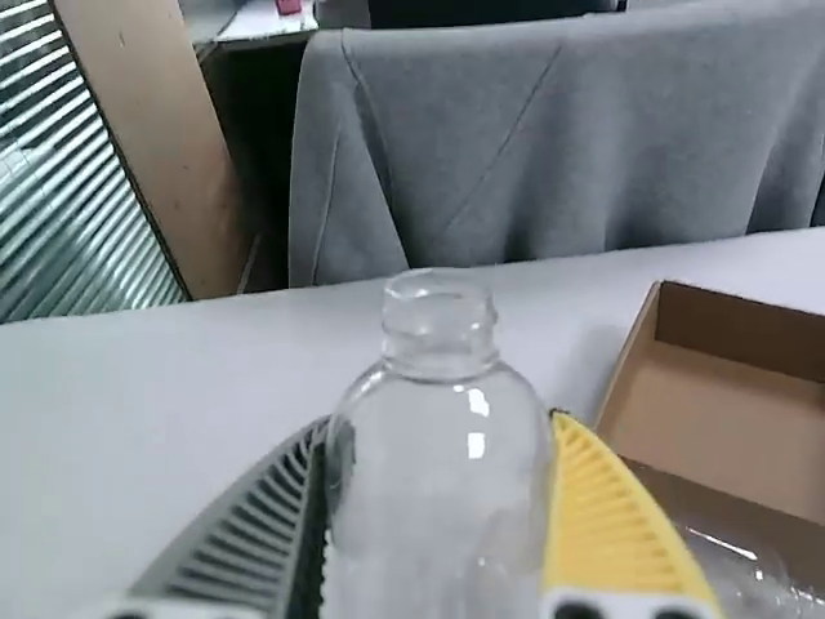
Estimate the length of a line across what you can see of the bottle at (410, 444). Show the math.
Real size ≈ 5.1 cm
Opposite edges: (326, 444), (551, 444)
Apparent size = 551 − 326 = 225 px
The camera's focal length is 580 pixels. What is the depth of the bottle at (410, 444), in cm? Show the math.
Distance = focal length × real size ÷ apparent size = 580 × 5.1 ÷ 225 = 13.1 cm
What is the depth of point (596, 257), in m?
0.52
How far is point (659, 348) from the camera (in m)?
0.42
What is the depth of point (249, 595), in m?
0.09
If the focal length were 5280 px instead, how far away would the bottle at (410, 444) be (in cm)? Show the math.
Distance = focal length × real size ÷ apparent size = 5280 × 5.1 ÷ 225 = 119.7 cm
